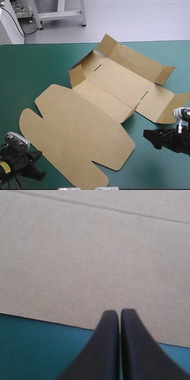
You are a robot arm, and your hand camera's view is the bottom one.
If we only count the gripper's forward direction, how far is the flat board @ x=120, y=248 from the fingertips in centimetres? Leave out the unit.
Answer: 11.6
